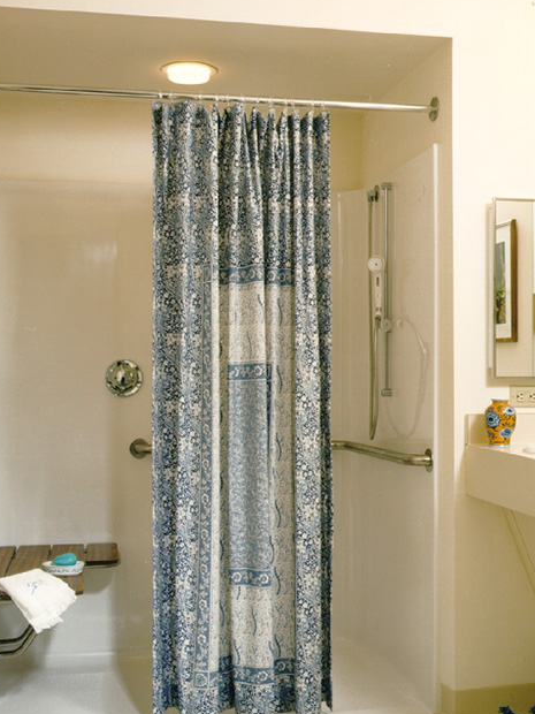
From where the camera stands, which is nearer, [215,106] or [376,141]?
[215,106]

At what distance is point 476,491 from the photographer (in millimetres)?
2789

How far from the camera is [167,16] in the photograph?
2.75 meters

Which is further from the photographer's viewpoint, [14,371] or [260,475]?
[14,371]

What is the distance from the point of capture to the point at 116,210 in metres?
3.53

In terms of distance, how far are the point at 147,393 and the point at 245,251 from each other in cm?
92

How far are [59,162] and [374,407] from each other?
4.88 ft

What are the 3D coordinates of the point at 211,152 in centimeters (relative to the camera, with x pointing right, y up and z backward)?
(-17, 60, -281)

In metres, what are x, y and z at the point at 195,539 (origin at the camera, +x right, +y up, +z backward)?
(-0.22, -0.55, -2.76)

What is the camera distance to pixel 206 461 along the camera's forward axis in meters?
2.77

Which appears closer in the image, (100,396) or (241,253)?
(241,253)

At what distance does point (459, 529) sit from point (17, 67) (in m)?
2.08

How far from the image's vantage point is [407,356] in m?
3.16

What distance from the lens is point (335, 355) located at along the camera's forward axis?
3.73 metres

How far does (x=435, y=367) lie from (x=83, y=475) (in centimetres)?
140

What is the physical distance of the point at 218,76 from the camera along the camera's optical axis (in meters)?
3.31

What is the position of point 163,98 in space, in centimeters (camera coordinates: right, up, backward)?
(-31, 77, -285)

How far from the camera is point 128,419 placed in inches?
139

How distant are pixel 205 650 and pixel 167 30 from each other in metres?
1.86

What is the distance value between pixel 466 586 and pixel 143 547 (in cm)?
127

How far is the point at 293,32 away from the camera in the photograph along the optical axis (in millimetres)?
2859
